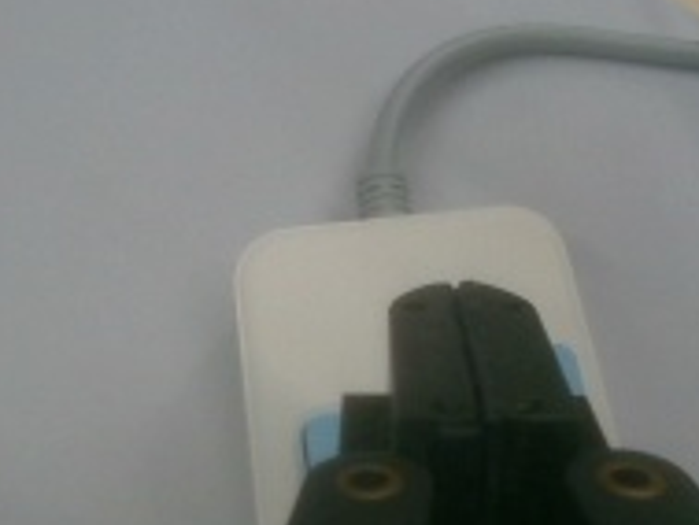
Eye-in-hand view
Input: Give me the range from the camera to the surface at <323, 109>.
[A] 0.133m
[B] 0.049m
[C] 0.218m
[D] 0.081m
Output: [C] 0.218m
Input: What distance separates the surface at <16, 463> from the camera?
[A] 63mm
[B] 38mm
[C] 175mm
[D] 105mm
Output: [C] 175mm
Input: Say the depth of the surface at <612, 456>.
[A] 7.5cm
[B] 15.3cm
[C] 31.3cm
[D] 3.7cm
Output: [A] 7.5cm
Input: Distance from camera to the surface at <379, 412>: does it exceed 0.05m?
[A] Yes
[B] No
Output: [A] Yes
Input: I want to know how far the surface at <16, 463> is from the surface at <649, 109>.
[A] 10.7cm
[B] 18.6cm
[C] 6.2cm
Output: [B] 18.6cm
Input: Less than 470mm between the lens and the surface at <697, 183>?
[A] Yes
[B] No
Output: [A] Yes
